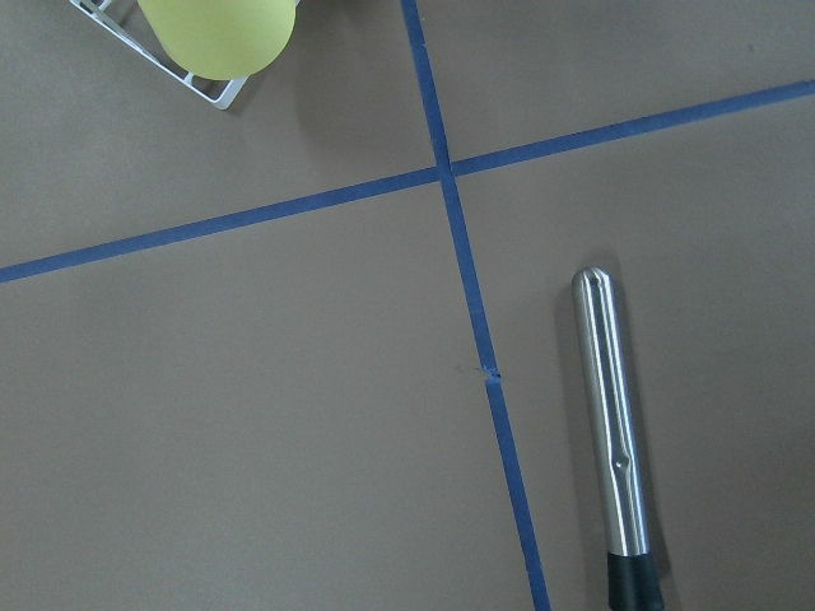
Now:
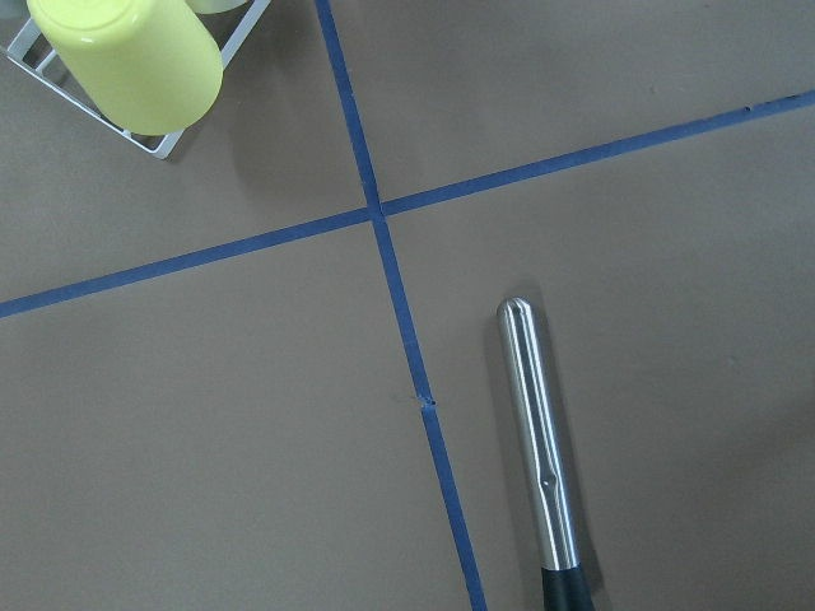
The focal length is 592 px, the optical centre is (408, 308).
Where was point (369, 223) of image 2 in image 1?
[438, 183]
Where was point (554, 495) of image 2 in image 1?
[626, 478]
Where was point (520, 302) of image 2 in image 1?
[598, 272]
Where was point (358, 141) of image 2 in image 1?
[429, 96]
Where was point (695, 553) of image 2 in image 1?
[772, 546]
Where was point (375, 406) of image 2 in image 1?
[437, 377]
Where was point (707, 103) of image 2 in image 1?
[811, 64]
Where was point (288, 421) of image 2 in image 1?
[346, 389]
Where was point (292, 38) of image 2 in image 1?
out of view
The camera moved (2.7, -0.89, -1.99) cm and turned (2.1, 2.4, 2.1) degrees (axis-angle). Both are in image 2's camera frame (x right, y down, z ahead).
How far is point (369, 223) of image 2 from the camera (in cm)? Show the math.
In image 1: (438, 183)
Lens distortion: small
Corrected for the turn = (438, 183) rotated by (-2.1, -2.4, -2.1) degrees = (409, 205)
Disparity in x = 409 − 369 = 40 px
Pixels from centre = 409 − 408 = 1 px
Depth = (focal length × move right − pixels from centre × move ahead) / disparity = (592 × 2.7 − 1 × (-1.99)) / 40 = (1598.4 − (-1.99)) / 40 = 1600.39 / 40 = 40.0 cm
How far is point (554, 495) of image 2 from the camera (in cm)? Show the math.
In image 1: (626, 478)
Lens distortion: small
Corrected for the turn = (626, 478) rotated by (-2.1, -2.4, -2.1) degrees = (607, 491)
Disparity in x = 607 − 554 = 53 px
Pixels from centre = 607 − 408 = 199 px
Depth = (focal length × move right − pixels from centre × move ahead) / disparity = (592 × 2.7 − 199 × (-1.99)) / 53 = (1598.4 − (-396.01)) / 53 = 1994.41 / 53 = 37.6 cm
